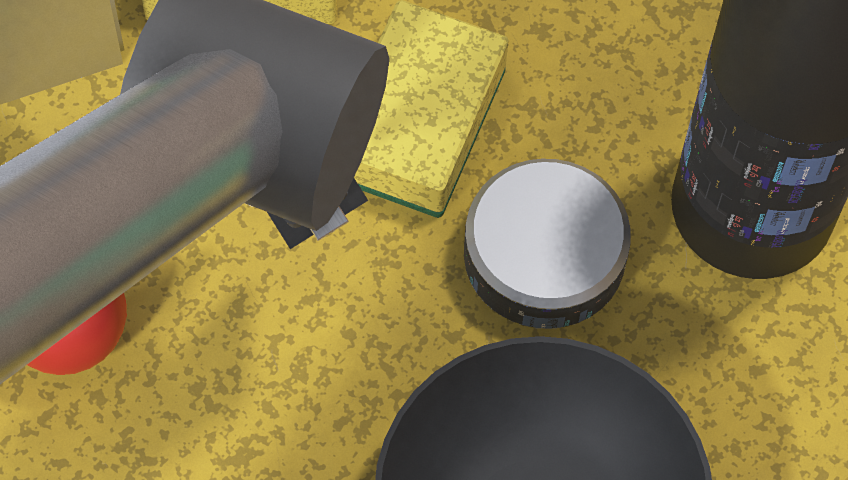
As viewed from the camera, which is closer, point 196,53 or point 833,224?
point 196,53

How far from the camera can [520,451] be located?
1128mm

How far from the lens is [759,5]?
3.176 ft

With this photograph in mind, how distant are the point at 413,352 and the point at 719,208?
6.82 inches

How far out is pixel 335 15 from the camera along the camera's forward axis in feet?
4.029

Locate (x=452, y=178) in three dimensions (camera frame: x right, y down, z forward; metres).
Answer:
(0.015, -0.032, 1.171)

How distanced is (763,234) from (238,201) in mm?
402

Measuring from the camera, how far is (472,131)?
1.182 metres

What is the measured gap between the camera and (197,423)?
1136 mm

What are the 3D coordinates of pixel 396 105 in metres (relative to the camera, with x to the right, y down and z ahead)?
(-0.014, -0.070, 1.174)

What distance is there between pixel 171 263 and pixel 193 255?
12mm

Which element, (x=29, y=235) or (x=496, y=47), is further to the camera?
(x=496, y=47)

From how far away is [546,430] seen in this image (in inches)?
44.46

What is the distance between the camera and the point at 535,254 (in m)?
1.141

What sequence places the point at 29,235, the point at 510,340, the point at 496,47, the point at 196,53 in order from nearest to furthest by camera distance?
the point at 29,235
the point at 196,53
the point at 510,340
the point at 496,47

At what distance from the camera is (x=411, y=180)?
1.158 m

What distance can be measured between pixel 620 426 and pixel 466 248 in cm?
12.2
